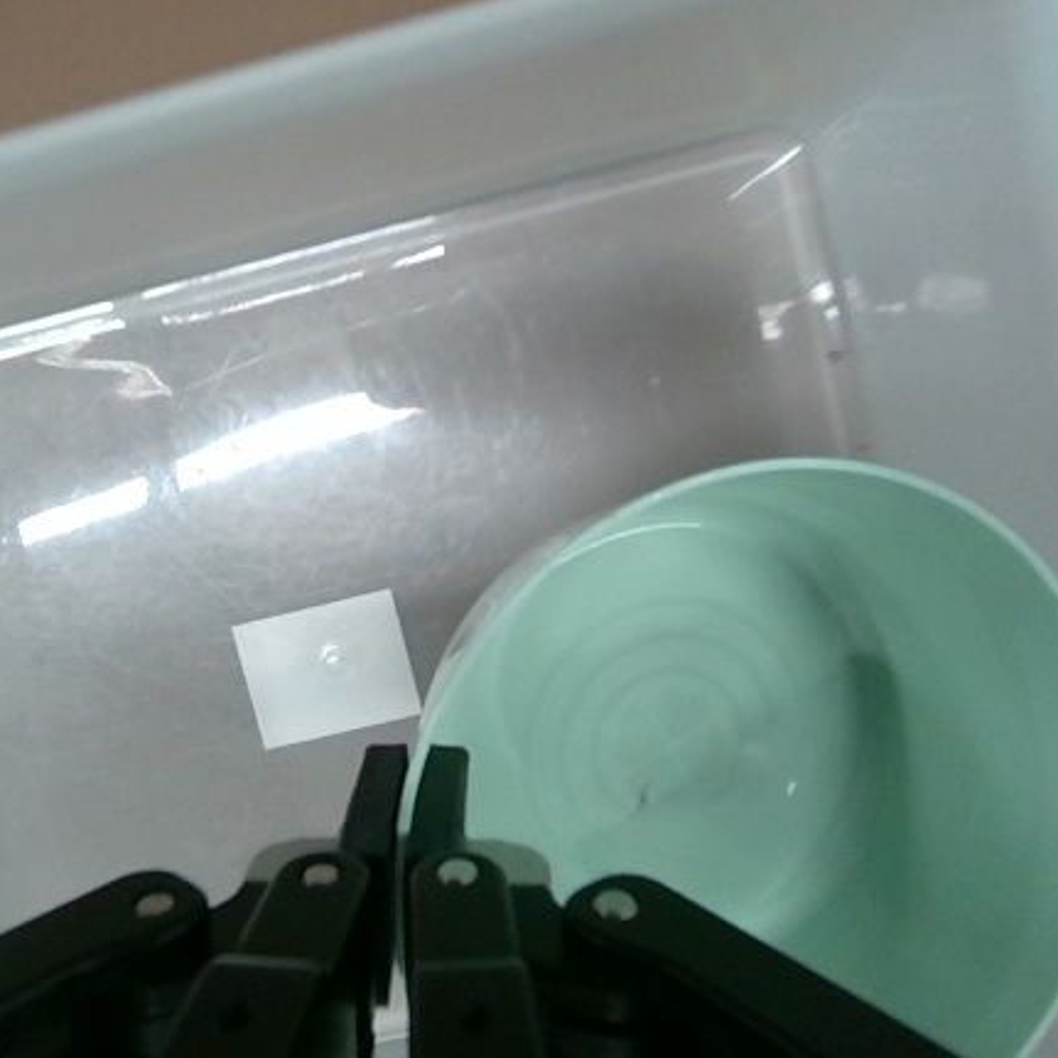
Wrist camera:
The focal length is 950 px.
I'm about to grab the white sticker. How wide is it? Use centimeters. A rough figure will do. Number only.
4
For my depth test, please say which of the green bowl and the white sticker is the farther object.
white sticker
